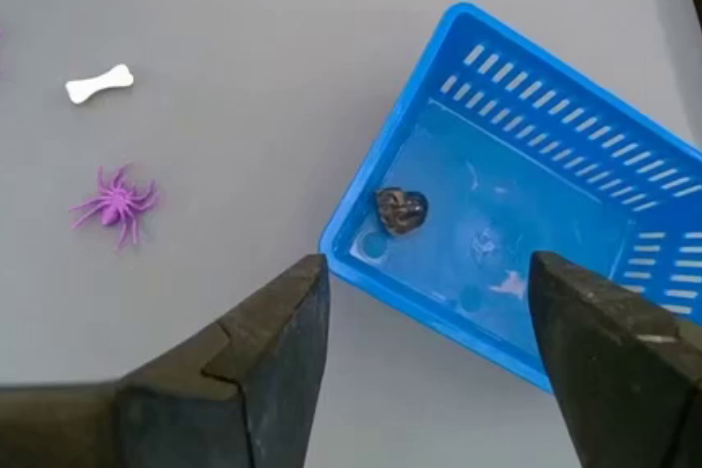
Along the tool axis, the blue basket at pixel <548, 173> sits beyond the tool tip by 0.150 metres.
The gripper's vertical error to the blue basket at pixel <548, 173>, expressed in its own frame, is 0.023 metres down.
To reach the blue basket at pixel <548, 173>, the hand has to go right.
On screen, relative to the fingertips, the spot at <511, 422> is lower.
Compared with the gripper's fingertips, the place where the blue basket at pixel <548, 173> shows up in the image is higher.
